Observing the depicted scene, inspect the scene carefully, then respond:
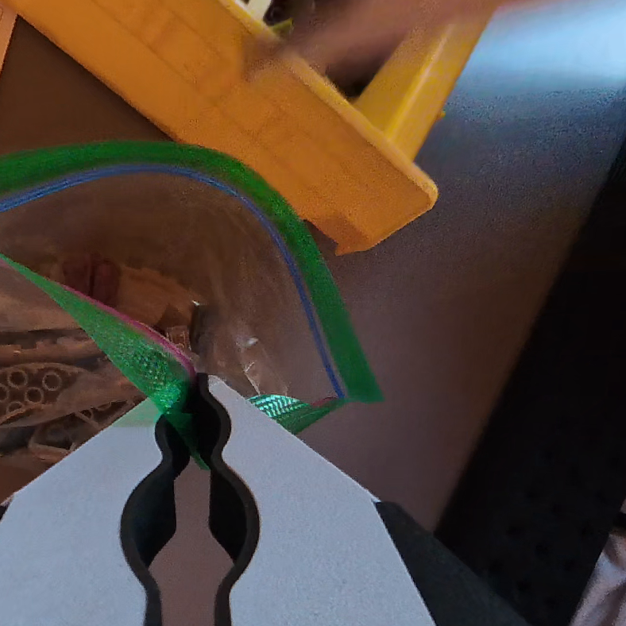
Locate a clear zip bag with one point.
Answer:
(17, 342)

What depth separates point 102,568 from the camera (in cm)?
7.6

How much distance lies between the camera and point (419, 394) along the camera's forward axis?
1.087 feet

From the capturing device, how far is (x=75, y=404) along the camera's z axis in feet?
0.514

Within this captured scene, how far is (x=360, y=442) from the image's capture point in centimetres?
31.1

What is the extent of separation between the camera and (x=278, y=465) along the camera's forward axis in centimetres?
10.2
